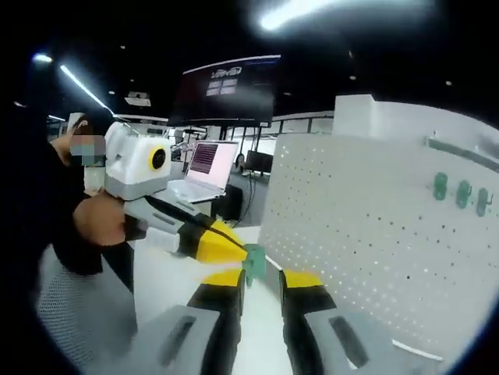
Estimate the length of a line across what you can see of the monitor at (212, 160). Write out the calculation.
Real size: about 21.9 cm
Endpoints: (205, 183), (218, 141)
Apparent size = sqrt((218 - 205)^2 + (183 - 141)^2) = 44 px
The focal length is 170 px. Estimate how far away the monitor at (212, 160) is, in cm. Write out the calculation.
Distance from the camera = focal length * real size / apparent size = 170 * 21.9 / 44 = 84.6 cm
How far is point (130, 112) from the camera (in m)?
3.912
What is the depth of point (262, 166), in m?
2.903
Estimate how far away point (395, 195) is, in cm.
20.7
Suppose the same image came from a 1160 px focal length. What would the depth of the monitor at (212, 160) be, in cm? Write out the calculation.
Distance from the camera = focal length * real size / apparent size = 1160 * 21.9 / 44 = 577.4 cm
